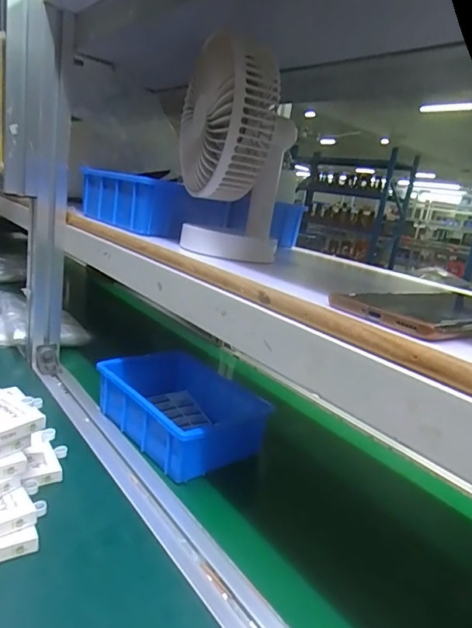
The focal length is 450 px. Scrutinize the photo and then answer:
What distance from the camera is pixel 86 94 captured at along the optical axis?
27.86 inches

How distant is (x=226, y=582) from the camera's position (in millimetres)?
358

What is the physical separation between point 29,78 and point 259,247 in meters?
0.417

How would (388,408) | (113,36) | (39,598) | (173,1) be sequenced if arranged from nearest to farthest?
1. (388,408)
2. (39,598)
3. (173,1)
4. (113,36)

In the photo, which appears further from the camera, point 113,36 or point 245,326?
point 113,36

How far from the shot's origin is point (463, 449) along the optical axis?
218 mm

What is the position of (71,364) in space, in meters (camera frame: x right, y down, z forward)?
(-0.275, 0.084, 0.750)

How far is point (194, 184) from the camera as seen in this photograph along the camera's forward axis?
446mm

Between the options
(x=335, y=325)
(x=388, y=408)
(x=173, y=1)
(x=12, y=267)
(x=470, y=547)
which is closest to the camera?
(x=388, y=408)

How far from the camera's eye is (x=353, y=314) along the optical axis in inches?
10.96

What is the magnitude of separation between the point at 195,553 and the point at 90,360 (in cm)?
45.6

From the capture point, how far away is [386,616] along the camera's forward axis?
38.9 centimetres

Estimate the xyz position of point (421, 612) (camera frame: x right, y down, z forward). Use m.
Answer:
(0.157, 0.253, 0.380)

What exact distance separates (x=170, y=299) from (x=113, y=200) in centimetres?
20.9

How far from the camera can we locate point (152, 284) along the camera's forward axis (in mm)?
455

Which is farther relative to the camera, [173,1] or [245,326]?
[173,1]

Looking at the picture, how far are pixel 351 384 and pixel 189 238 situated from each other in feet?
0.832

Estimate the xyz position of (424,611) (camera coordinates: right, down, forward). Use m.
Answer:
(0.159, 0.252, 0.380)

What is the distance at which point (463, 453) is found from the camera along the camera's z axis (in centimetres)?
21.8

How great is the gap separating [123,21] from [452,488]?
679 millimetres

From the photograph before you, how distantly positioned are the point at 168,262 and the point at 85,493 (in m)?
0.233

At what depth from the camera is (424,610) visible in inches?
14.95

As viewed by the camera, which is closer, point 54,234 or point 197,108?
point 197,108
